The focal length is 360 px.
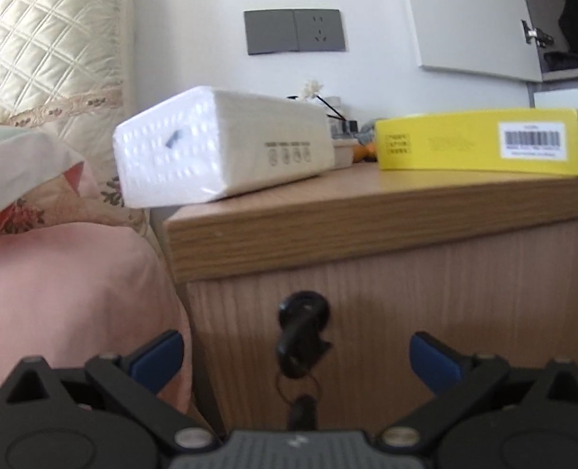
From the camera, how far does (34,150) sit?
8.84 inches

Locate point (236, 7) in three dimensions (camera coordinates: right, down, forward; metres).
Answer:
(-0.094, -0.398, 0.518)

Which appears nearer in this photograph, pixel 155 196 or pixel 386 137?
pixel 155 196

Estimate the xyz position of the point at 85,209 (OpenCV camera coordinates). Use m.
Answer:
(-0.266, -0.036, 0.404)

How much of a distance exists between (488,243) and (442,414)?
0.12 m

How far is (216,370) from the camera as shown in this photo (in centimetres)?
14.7

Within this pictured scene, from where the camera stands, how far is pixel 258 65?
54.8 cm

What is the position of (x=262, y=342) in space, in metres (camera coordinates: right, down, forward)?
(-0.012, 0.047, 0.147)

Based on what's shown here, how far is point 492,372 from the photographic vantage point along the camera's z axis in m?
0.08

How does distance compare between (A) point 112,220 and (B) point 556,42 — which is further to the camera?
(B) point 556,42

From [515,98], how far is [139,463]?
886 millimetres

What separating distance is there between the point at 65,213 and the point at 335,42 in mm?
515

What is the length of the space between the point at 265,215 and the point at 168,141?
83 millimetres

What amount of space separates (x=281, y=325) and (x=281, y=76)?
1.696ft

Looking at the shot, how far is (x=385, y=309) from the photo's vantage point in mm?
153

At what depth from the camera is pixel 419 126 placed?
0.24 metres

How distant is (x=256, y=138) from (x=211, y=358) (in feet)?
0.38

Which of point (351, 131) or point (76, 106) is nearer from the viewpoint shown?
point (76, 106)

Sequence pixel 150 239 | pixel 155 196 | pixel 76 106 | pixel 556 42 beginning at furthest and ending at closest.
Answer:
pixel 556 42 > pixel 150 239 > pixel 76 106 > pixel 155 196

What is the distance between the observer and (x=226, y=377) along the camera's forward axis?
0.15 meters

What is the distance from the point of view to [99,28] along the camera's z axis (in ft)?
1.25

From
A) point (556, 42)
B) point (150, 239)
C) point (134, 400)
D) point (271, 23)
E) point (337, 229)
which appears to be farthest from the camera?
point (556, 42)

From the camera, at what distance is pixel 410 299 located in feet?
0.51
